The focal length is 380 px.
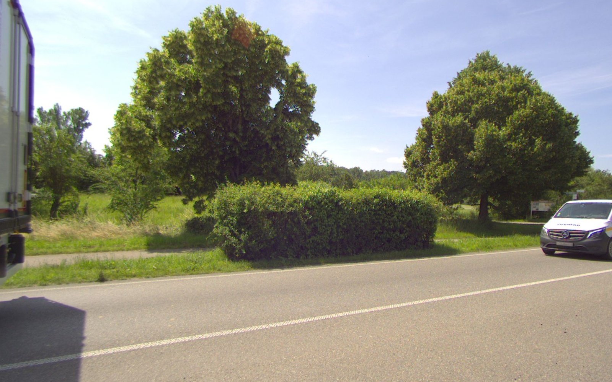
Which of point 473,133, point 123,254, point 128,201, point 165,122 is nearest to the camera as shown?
point 123,254

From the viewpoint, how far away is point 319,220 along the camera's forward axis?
10.7m

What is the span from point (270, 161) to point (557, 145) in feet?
52.1

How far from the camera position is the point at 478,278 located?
7492 mm

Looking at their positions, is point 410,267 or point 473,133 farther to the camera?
point 473,133

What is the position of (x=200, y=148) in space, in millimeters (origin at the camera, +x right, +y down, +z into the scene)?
(-4190, -1641, 15119)

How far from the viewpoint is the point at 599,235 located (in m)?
11.6

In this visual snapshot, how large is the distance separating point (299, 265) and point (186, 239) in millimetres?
5775

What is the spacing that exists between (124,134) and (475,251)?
12.2 m

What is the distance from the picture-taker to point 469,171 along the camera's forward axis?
22121 millimetres

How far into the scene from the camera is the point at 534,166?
2238 centimetres

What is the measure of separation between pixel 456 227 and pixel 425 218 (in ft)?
32.5

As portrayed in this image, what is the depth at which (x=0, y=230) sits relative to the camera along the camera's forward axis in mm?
3980

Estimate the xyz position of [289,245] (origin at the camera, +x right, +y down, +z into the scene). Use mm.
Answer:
(-454, 1444, 10384)

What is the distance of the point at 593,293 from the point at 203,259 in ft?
25.3

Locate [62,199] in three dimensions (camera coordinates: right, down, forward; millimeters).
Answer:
(-2729, 87, 4246)

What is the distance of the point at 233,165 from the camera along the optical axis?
53.4ft

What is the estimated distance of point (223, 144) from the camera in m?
15.3

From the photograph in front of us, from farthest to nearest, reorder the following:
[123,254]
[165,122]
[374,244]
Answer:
1. [165,122]
2. [374,244]
3. [123,254]

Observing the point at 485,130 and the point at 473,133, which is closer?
the point at 485,130

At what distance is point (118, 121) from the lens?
12.8 meters

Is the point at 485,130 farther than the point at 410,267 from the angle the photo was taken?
Yes

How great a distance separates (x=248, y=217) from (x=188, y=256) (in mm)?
1768
